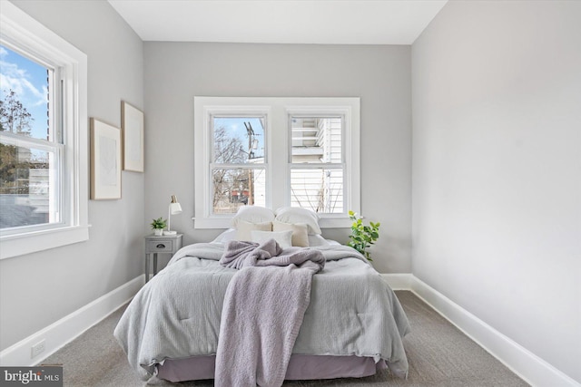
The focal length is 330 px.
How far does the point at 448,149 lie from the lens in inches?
127

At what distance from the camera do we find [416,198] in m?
4.03

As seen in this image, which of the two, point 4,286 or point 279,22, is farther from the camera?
point 279,22

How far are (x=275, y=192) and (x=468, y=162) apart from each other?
2128 mm

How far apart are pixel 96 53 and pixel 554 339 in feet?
13.4

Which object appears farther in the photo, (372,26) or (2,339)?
(372,26)

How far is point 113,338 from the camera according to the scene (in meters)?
2.69

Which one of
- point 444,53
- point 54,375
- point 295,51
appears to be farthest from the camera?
point 295,51

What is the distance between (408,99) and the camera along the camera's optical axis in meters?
4.14

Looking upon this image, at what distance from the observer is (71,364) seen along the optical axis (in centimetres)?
228

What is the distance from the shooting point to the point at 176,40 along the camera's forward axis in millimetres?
3990

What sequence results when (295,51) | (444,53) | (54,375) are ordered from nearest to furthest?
(54,375) < (444,53) < (295,51)

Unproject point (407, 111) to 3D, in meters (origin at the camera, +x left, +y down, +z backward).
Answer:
(-1.44, -1.02, -4.14)

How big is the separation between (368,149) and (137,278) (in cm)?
316

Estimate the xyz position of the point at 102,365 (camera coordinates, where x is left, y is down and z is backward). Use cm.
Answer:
(128, 117, -228)

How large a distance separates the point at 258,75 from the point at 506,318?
345 centimetres

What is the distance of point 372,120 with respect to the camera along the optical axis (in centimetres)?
414

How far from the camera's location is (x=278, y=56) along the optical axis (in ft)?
13.4

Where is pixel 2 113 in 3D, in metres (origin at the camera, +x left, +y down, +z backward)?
(1.84, -0.51, -2.14)

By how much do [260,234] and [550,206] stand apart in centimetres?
222

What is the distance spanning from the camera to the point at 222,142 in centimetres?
421

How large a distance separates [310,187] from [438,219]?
1549 millimetres

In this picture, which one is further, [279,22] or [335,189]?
[335,189]
